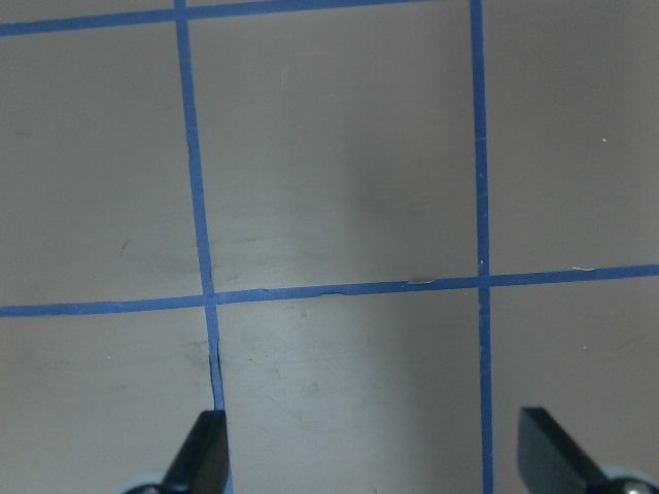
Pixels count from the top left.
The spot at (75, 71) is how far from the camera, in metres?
0.397 metres.

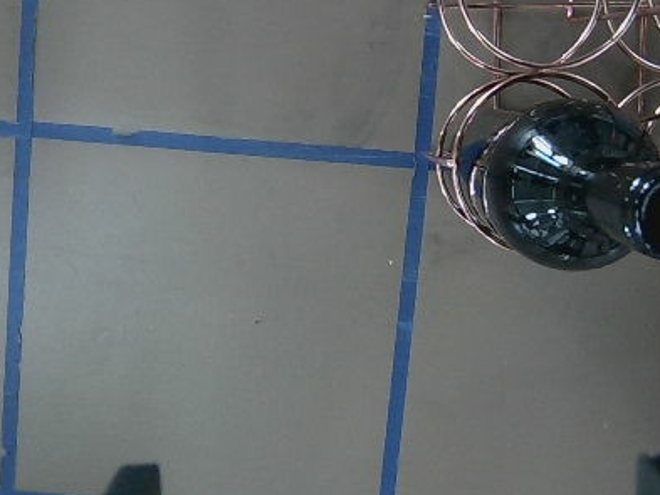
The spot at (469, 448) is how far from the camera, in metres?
0.506 metres.

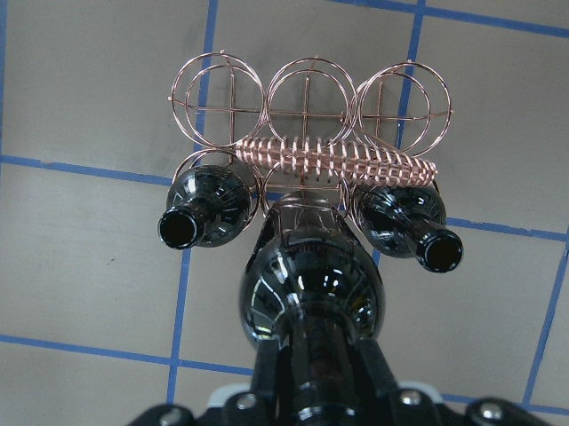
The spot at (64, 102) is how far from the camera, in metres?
0.492 metres.

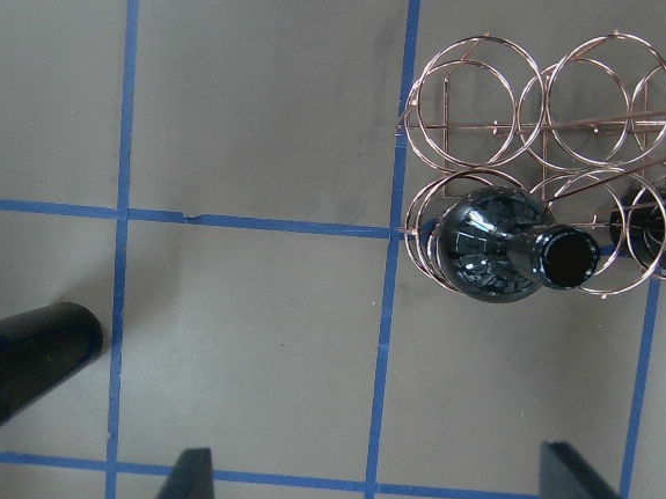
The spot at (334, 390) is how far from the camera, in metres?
0.494 metres.

